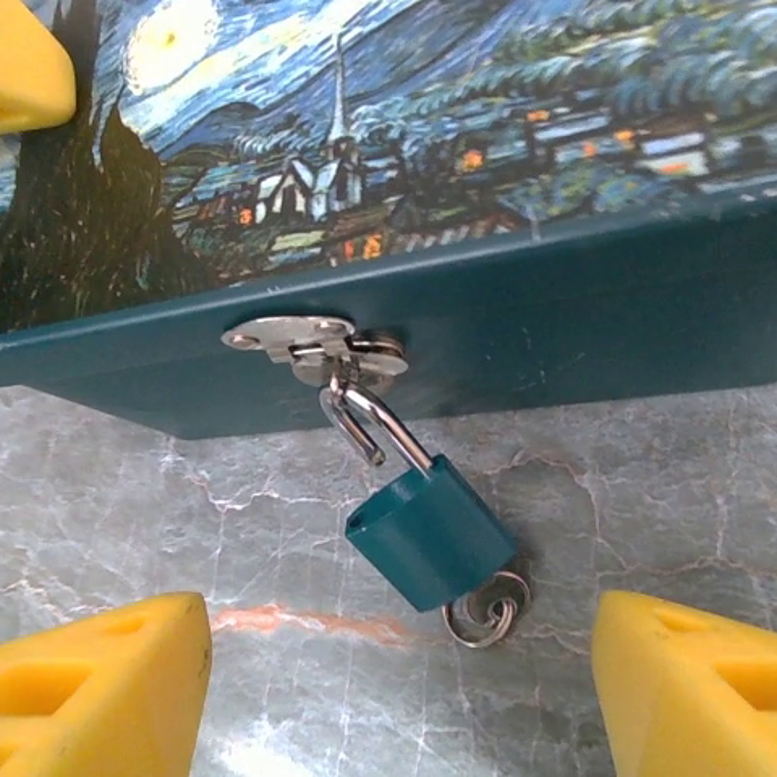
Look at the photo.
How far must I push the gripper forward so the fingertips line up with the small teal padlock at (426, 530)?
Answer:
About 1.0 in
